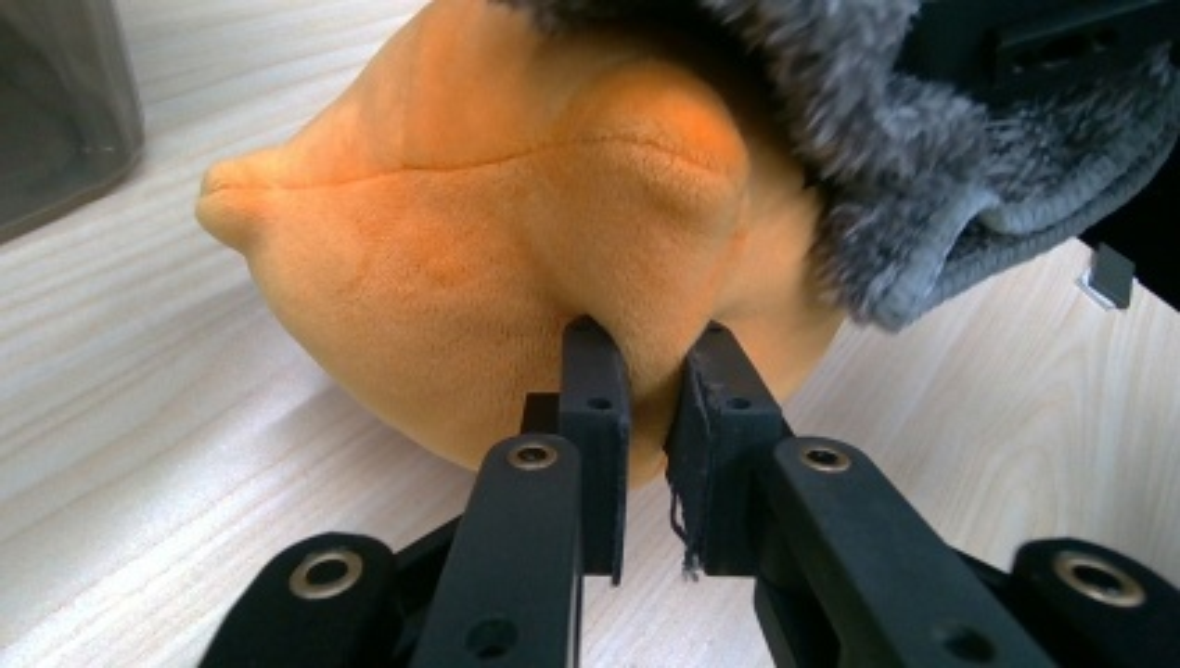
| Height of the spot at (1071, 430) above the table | 0.0 cm |
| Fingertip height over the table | 7.1 cm |
